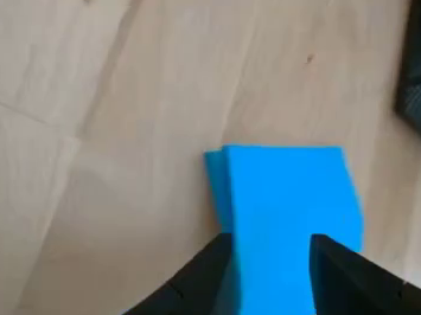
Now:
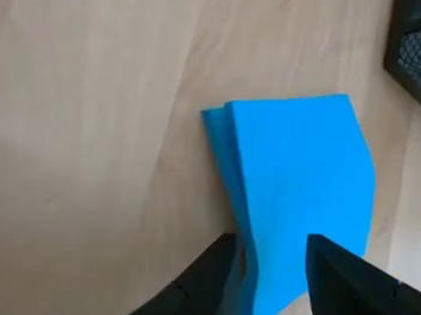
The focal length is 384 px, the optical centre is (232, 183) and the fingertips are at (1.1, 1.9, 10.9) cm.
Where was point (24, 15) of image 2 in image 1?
[120, 84]
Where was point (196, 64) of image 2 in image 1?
[236, 117]
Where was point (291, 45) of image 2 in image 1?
[311, 100]
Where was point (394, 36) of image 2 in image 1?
[401, 88]
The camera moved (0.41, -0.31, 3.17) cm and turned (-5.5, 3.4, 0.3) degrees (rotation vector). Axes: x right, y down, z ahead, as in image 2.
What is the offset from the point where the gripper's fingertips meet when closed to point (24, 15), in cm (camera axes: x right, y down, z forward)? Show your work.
In image 1: (120, 84)
Lens distortion: small
With the camera's turn undone = (120, 84) rotated by (5.5, -3.4, -0.3) degrees = (90, 42)
Parallax in x = 90 − 24 = 66 px
Pixels from centre = 90 − 232 = -142 px
Depth = (focal length × move right − pixels from centre × move ahead) ÷ parallax = (384 × 0.41 − (-142) × 3.17) ÷ 66 = (157.44 − (-450.14)) ÷ 66 = 607.58 ÷ 66 = 9.2 cm
Right of the camera = (x − centre x) × depth ÷ focal length = (24 − 232) × 9.2 ÷ 384 = -5.0 cm
Down from the camera = (y − centre y) × depth ÷ focal length = (15 − 183) × 9.2 ÷ 384 = -4.0 cm
Offset = (right, down, depth) − fingertips = (-5.0, -4.0, 9.2) − (1.1, 1.9, 10.9) = (-6.1, -5.9, -1.7) cm
Between the fingers? no
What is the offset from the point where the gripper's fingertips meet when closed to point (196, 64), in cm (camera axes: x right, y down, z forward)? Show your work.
In image 1: (236, 117)
Lens distortion: small
With the camera's turn undone = (236, 117) rotated by (5.5, -3.4, -0.3) degrees = (213, 78)
Parallax in x = 213 − 196 = 17 px
Pixels from centre = 213 − 232 = -19 px
Depth = (focal length × move right − pixels from centre × move ahead) ÷ parallax = (384 × 0.41 − (-19) × 3.17) ÷ 17 = (157.44 − (-60.23)) ÷ 17 = 217.67 ÷ 17 = 12.8 cm
Right of the camera = (x − centre x) × depth ÷ focal length = (196 − 232) × 12.8 ÷ 384 = -1.2 cm
Down from the camera = (y − centre y) × depth ÷ focal length = (64 − 183) × 12.8 ÷ 384 = -4.0 cm
Offset = (right, down, depth) − fingertips = (-1.2, -4.0, 12.8) − (1.1, 1.9, 10.9) = (-2.3, -5.9, 1.9) cm
Between the fingers? no
